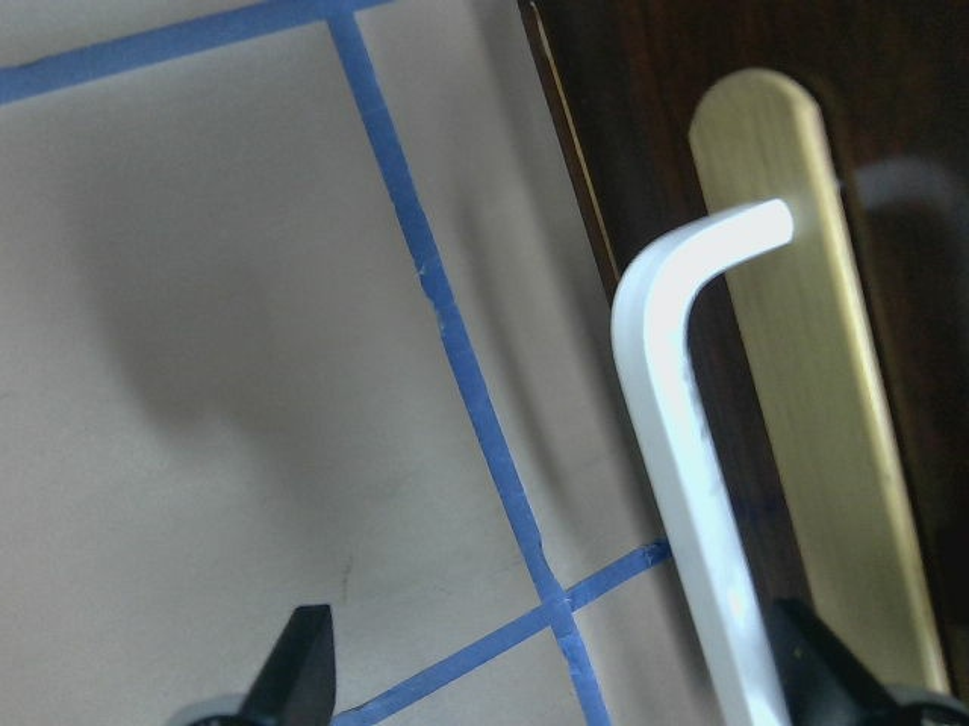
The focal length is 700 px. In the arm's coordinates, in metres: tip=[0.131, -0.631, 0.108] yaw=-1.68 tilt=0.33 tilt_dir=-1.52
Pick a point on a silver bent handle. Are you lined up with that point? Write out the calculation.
Silver bent handle: pixel (660, 283)
Going straight down, the gripper lands at: (430, 502)
Error right in the picture ≈ 0.021 m
Error up in the picture ≈ 0.075 m
Picture right, in the arm's axes = (cos(yaw), sin(yaw)) = (cos(-1.68), sin(-1.68)) = (-0.109, -0.994)
Picture up, in the arm's axes = (-sin(yaw), cos(yaw)) = (0.994, -0.109)
Move = error right × picture right + error up × picture up = 0.021 × (-0.109, -0.994) + 0.075 × (0.994, -0.109) = (0.072, -0.029) m
New position = tip + move = (0.131, -0.631) + (0.072, -0.029) = (0.203, -0.660) m
Distance to move = √(0.072² + (-0.029)²) = 0.078 m
Lined up (within 0.02 m)? 0.078 ≥ 0.02, so no
